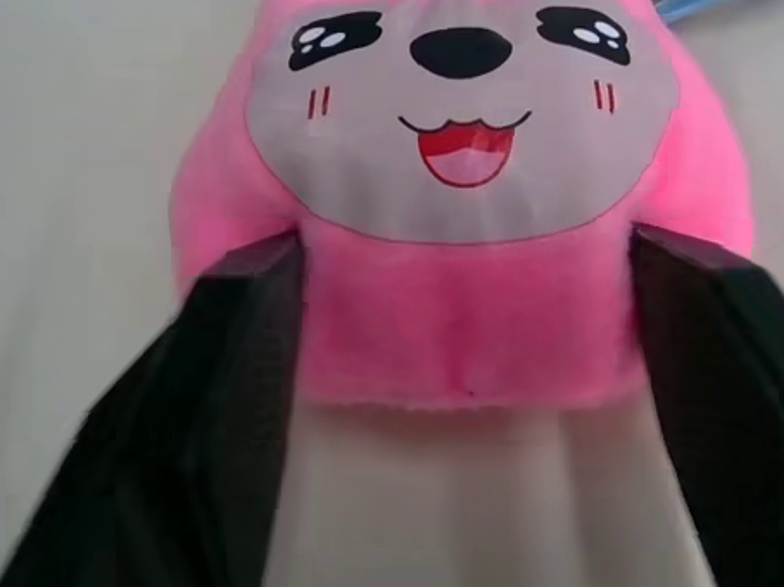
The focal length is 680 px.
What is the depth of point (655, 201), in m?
0.094
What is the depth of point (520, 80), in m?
0.096
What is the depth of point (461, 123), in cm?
9.3
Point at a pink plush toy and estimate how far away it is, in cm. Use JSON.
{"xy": [465, 149], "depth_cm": 9.1}
